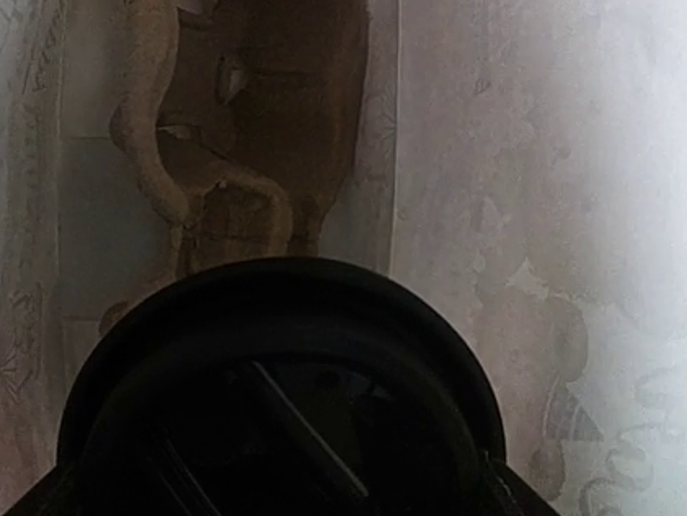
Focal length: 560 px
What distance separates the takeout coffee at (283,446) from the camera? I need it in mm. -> 88mm.
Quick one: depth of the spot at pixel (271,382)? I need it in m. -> 0.086m.
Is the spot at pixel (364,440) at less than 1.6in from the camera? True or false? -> False.
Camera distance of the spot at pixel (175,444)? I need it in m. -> 0.087m.
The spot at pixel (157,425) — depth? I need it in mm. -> 86mm.
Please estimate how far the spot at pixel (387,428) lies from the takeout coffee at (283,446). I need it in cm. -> 1.7cm.
